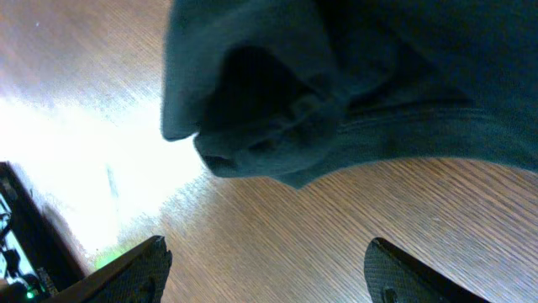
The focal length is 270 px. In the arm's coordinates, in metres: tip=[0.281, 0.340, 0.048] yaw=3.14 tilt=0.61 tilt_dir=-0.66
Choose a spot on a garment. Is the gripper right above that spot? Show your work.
Garment: pixel (318, 87)
Going straight down, the gripper lands at: (320, 209)
Error right in the image ≈ 0.010 m
Error up in the image ≈ 0.059 m
Image right, in the arm's axes = (cos(yaw), sin(yaw)) = (cos(3.14), sin(3.14)) = (-1.000, 0.002)
Image up, in the arm's axes = (-sin(yaw), cos(yaw)) = (-0.002, -1.000)
Move = error right × image right + error up × image up = 0.010 × (-1.000, 0.002) + 0.059 × (-0.002, -1.000) = (-0.010, -0.059) m
Goal = tip + move = (0.281, 0.340) + (-0.010, -0.059) = (0.271, 0.281) m
Length of the move = √((-0.010)² + (-0.059)²) = 0.060 m
Lined up (within 0.02 m)? 0.060 ≥ 0.02, so no
